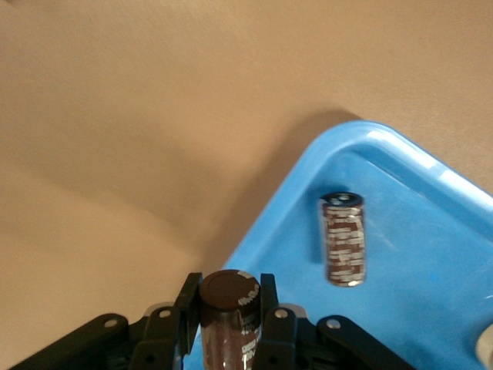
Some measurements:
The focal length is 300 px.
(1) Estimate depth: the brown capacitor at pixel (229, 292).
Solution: 5.4 inches
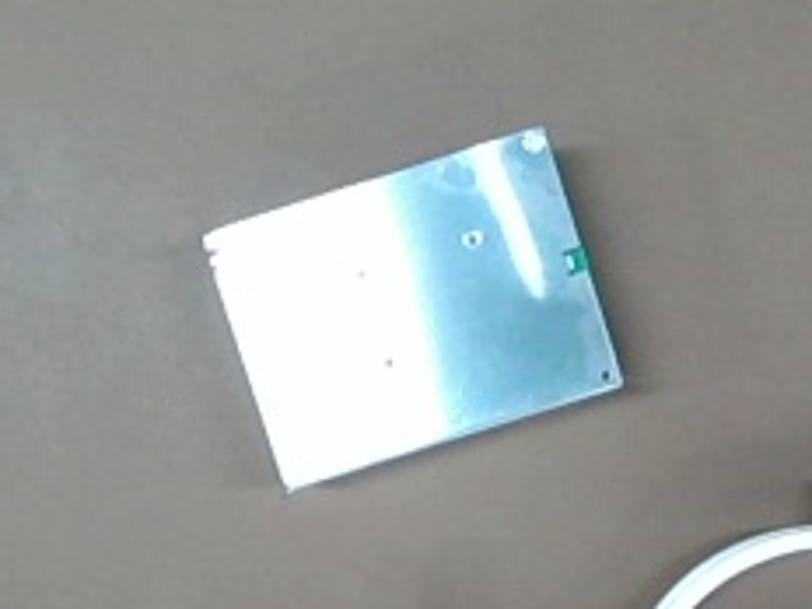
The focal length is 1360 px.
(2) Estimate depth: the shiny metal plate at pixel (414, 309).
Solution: 19.4 inches
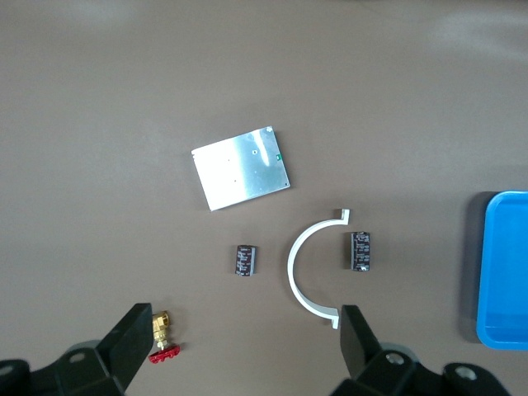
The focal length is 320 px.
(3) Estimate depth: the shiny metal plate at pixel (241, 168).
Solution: 19.5 inches
